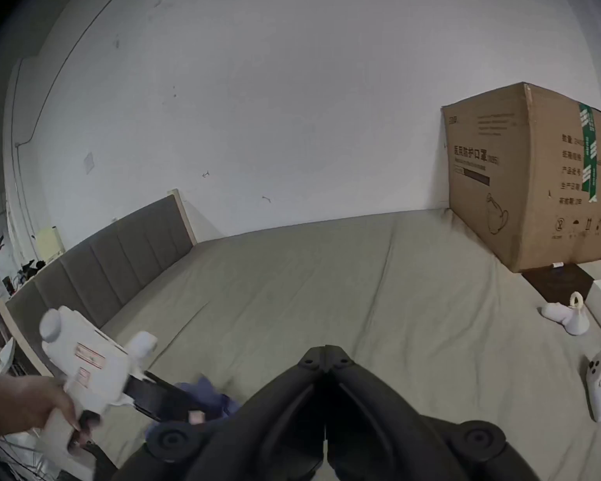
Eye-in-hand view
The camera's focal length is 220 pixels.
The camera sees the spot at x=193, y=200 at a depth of 127.8 cm.
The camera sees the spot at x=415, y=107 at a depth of 79.6 cm.
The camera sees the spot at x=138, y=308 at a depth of 74.4 cm.
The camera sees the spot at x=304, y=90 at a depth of 88.9 cm.
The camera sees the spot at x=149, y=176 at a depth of 129.1 cm.
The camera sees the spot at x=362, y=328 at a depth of 41.2 cm.
